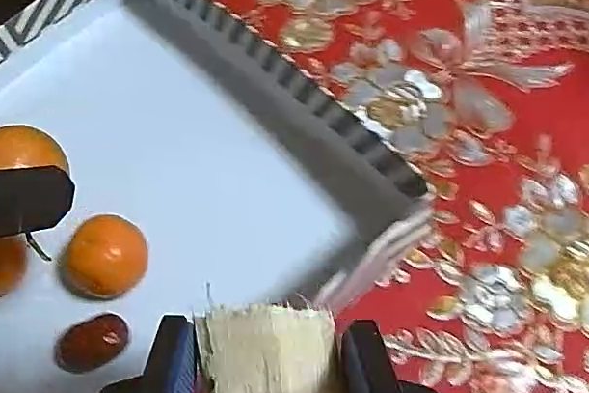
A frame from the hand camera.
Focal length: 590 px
(1) I need the width of the orange bulge seen at [108, 249]. Measure in cm.
Solution: approx. 3.1 centimetres
(2) Estimate how far from the lens the orange bulge seen at [108, 249] is. Measure in cm.
Solution: approx. 21.5 centimetres
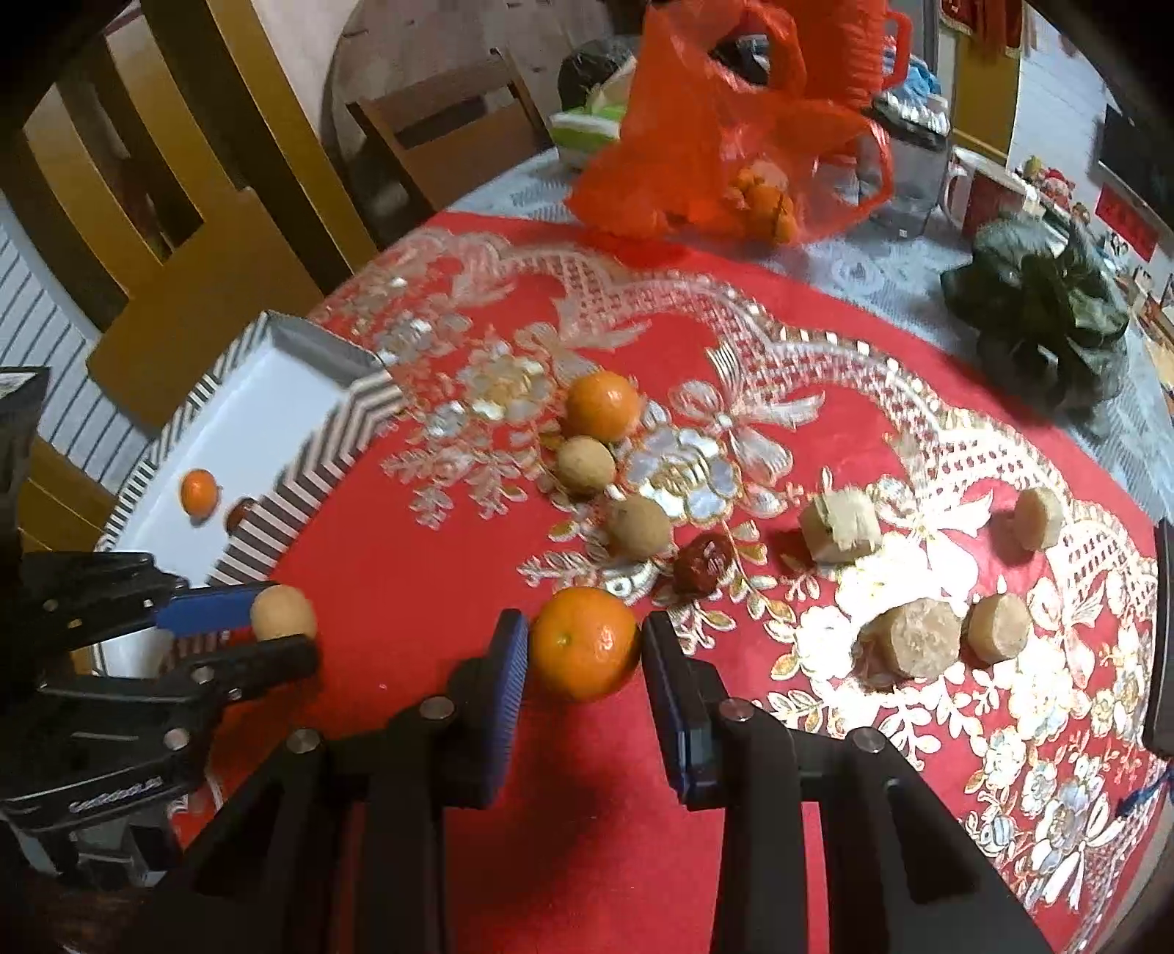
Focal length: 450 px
(3) I need the width of the tangerine seen at [585, 643]. Measure in cm.
Solution: approx. 2.9 centimetres
(4) Estimate how far from the lens the tangerine seen at [585, 643] is. Measure in cm.
Solution: approx. 11.1 centimetres
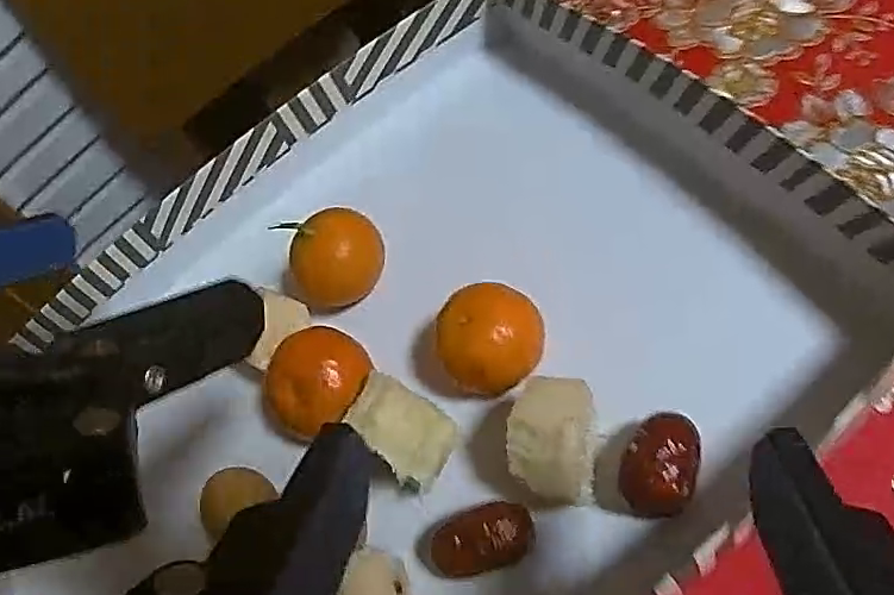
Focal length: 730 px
(5) I need the width of the pale cut chunk seen at [551, 423]. Measure in cm.
Solution: approx. 2.1 centimetres
(6) Estimate how far from the lens the pale cut chunk seen at [551, 423] is. Measure in cm.
Solution: approx. 17.9 centimetres
